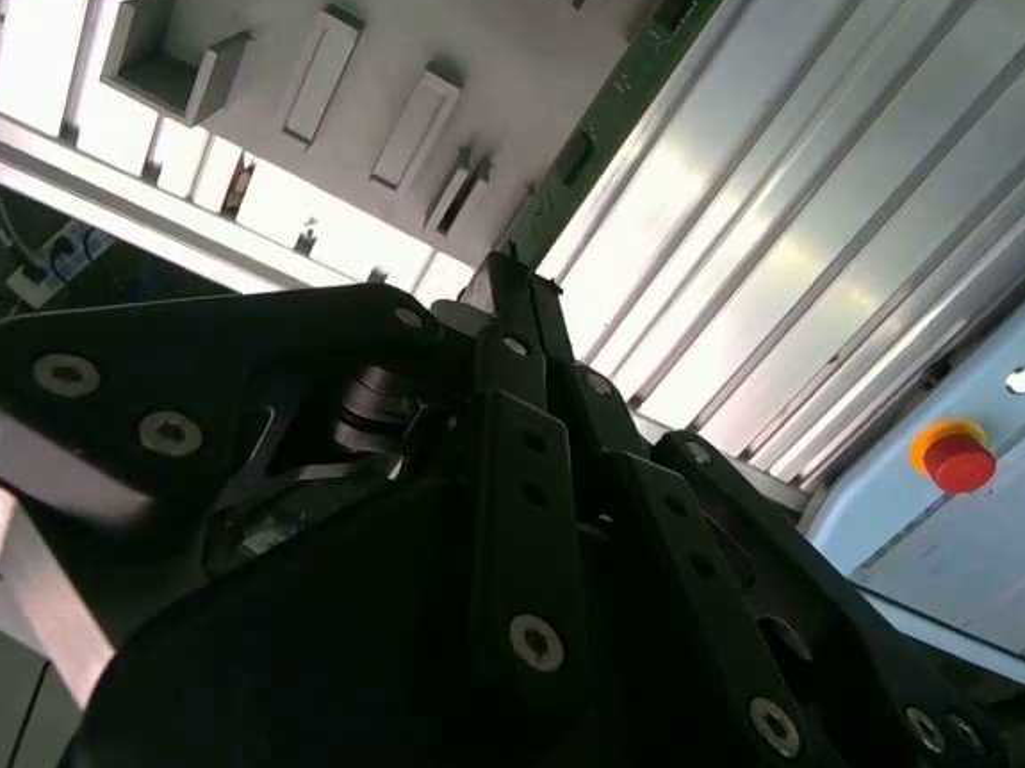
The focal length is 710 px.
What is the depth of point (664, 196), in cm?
33.5
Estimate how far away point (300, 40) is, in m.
0.30
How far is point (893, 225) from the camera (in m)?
0.34
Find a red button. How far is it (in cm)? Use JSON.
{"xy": [959, 465], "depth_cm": 34.6}
